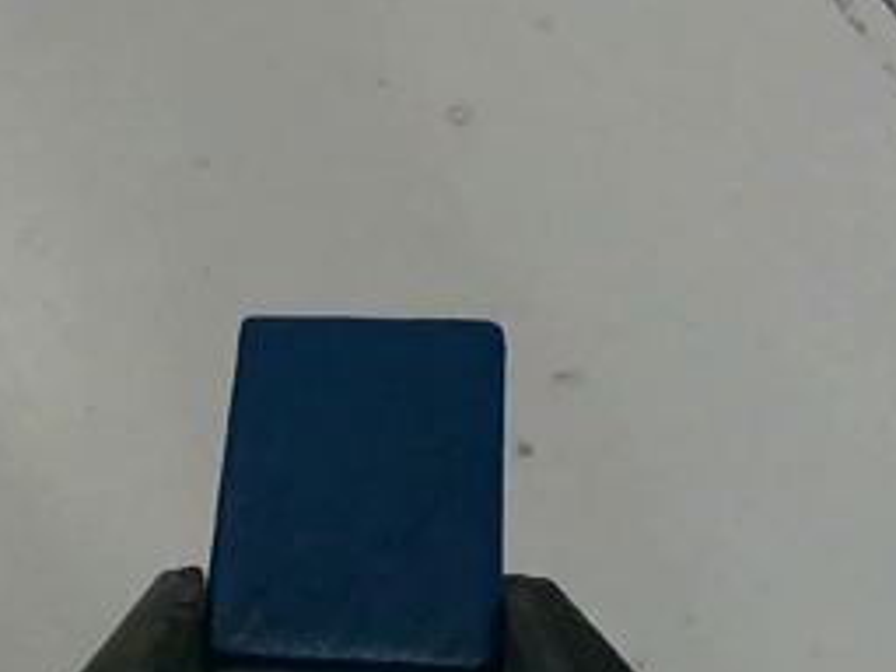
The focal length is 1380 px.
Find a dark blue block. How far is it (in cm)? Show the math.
Pixel: (362, 491)
Edge pixels: (215, 541), (502, 550)
Span in the image = √((502 − 215)² + (550 − 541)²) = 287 px
Real span ≈ 2.9 cm
Distance from the camera = focal length × real span ÷ span in the image = 1380 × 2.9 ÷ 287 = 13.9 cm
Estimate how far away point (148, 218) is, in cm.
39.8
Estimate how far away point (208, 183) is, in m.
0.40
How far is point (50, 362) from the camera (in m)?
0.38
